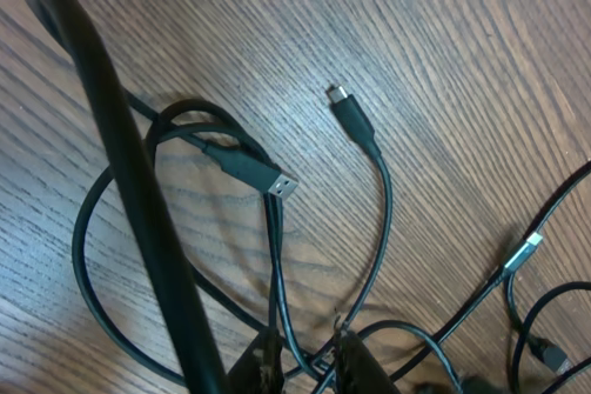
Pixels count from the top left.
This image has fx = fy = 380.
Prompt: If the photo is trimmed a little at a time from the bottom, which of the USB plug at (277, 186) or the small plug at (341, 97) gets cut off first?
Response: the USB plug

Prompt: Viewing this photo upside down, on which side of the silvery plug at (524, 249) does the small plug at (341, 97) appear: right or left?
Response: right

Prompt: After swapping the silvery plug at (524, 249) with the small plug at (341, 97), is the small plug at (341, 97) on the right or left side of the silvery plug at (524, 249), as seen by the camera?
Response: right

